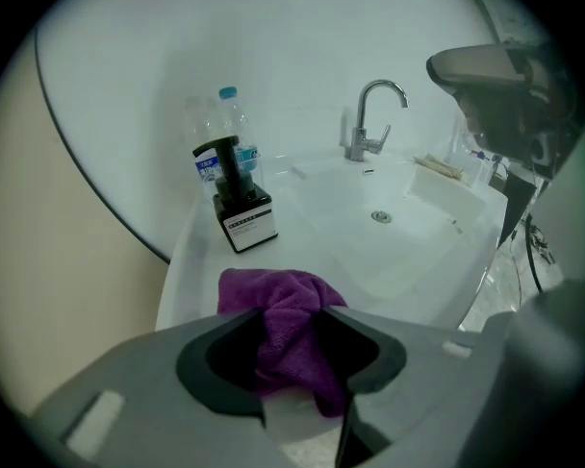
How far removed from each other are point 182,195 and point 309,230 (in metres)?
0.410

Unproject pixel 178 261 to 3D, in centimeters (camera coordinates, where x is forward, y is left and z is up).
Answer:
(16.3, 15.3, -3.8)

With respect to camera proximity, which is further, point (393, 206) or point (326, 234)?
point (393, 206)

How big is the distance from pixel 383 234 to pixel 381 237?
20mm

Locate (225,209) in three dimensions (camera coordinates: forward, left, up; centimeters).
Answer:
(15.6, 7.7, 2.8)

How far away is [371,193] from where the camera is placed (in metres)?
0.462

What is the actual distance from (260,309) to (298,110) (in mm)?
492

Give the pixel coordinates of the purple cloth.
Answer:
(269,289)

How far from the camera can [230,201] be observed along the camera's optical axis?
0.524 feet

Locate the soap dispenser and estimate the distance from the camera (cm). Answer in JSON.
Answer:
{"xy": [241, 209], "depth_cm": 16.0}

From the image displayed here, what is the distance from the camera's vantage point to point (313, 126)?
0.393 m

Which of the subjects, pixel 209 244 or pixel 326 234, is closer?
pixel 209 244

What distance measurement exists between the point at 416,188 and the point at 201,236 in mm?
774

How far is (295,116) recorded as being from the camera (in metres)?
0.360

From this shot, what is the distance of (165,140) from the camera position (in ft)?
0.883

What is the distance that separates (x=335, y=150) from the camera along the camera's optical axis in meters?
0.459

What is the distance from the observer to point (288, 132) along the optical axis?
381 millimetres

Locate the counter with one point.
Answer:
(184,272)

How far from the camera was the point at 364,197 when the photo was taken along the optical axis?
0.457 meters

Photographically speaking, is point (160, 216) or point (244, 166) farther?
point (160, 216)
